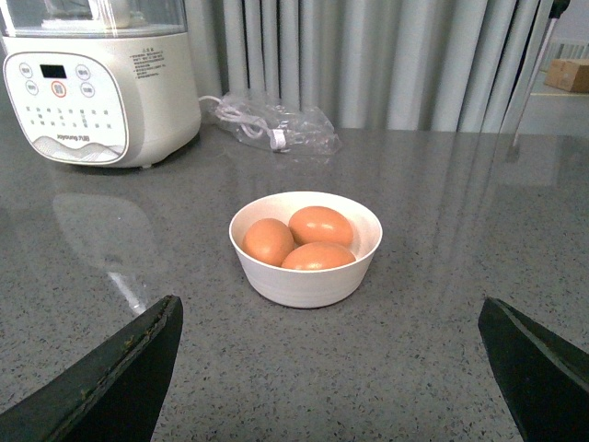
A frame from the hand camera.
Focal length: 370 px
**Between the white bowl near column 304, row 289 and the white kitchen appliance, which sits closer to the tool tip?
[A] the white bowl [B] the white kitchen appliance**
A

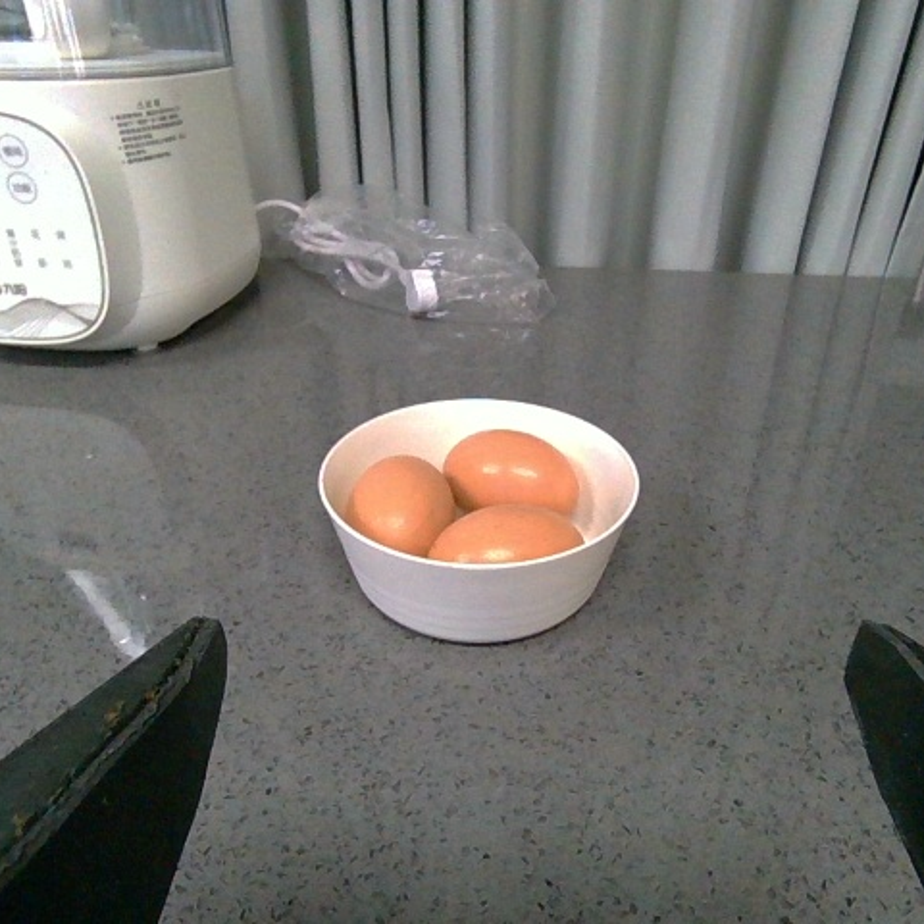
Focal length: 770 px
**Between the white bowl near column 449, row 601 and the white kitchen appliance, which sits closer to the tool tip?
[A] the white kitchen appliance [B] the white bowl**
B

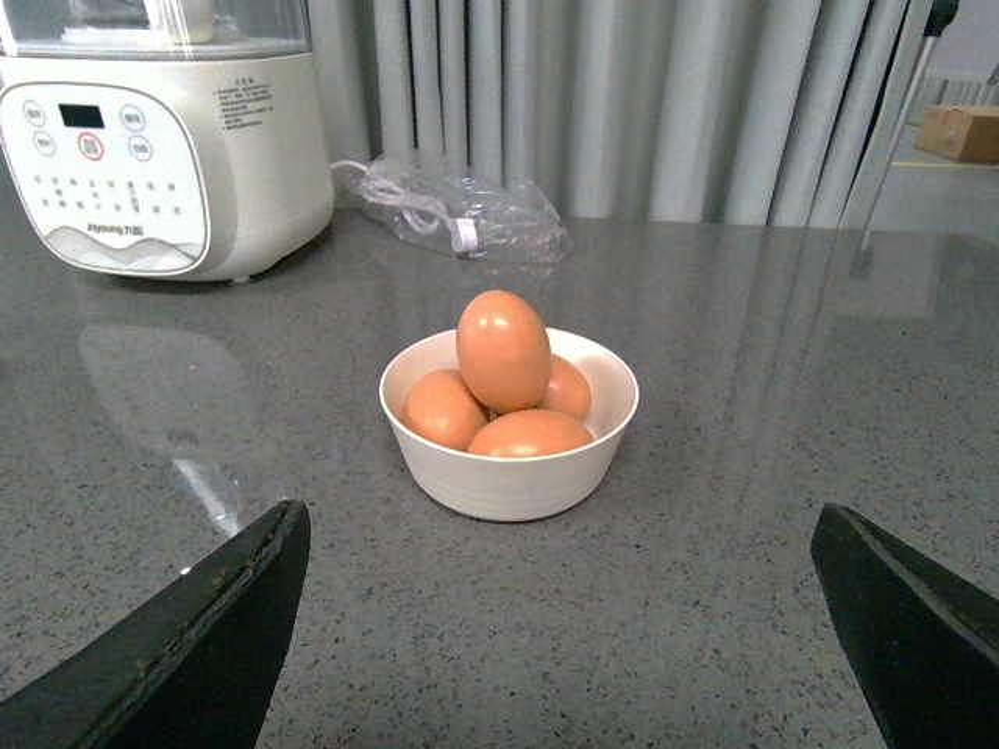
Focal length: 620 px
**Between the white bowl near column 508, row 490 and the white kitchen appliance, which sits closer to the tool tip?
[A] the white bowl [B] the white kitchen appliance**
A

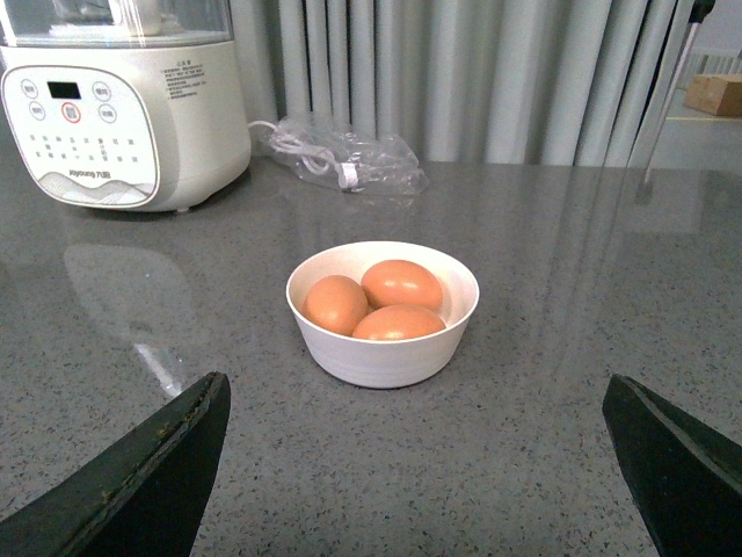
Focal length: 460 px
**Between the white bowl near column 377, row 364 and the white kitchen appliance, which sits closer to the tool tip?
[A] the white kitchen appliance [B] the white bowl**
B

